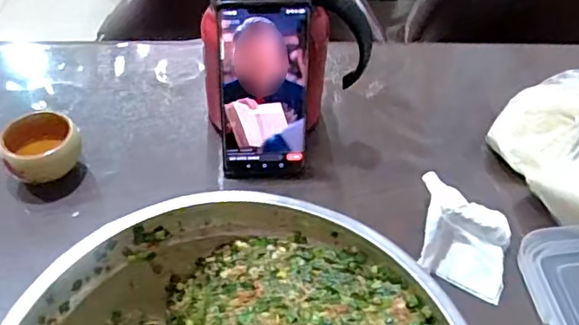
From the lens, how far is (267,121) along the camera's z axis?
0.478 meters

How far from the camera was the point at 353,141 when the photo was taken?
21.50 inches

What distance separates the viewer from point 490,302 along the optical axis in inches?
16.92

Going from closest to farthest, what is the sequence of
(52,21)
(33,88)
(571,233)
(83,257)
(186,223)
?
1. (83,257)
2. (186,223)
3. (571,233)
4. (33,88)
5. (52,21)

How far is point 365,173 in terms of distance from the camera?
21.06 inches

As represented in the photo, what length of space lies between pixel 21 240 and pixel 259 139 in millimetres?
221

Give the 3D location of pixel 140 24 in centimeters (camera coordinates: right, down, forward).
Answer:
(-25.0, -23.2, 90.4)

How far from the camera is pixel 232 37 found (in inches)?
17.13

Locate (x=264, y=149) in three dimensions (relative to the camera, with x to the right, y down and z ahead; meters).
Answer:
(-0.022, -0.012, 0.491)

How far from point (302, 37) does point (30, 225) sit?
0.282 m

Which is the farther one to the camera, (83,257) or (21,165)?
(21,165)

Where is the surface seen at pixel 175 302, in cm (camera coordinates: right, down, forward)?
(-8.1, 10.0, 39.0)

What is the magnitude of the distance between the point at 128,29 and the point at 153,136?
43.3cm

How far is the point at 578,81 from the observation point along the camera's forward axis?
1.761 ft

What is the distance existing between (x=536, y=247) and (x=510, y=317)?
6.4 cm

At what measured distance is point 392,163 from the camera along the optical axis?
1.770ft

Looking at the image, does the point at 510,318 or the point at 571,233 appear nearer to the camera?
the point at 510,318

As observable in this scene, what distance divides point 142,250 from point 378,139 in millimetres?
272

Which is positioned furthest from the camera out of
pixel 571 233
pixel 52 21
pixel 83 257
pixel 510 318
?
pixel 52 21

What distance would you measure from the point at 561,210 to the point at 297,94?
24.0cm

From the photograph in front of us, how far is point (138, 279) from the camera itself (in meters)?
0.373

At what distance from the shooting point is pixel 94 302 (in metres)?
0.355

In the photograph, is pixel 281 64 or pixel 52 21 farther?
pixel 52 21
